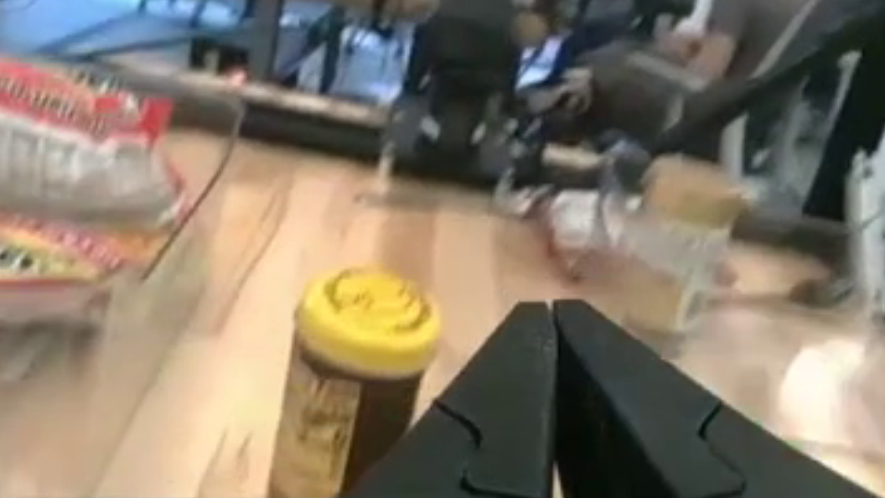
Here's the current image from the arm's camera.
Which of the two gets the larger horizontal pixel coordinate, the yellow-lidded jar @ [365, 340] or the ramen packet @ [41, 149]? Answer in JSON. -> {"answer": "the yellow-lidded jar"}
Which way in the image should the ramen packet @ [41, 149] be dragged so it ends up nearer the yellow-lidded jar, left or right? Answer in JSON. -> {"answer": "right"}
If this photo were rotated 180 degrees, which would then sit nearer the top edge, the yellow-lidded jar or the ramen packet @ [41, 149]? Answer in JSON. -> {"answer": "the yellow-lidded jar"}
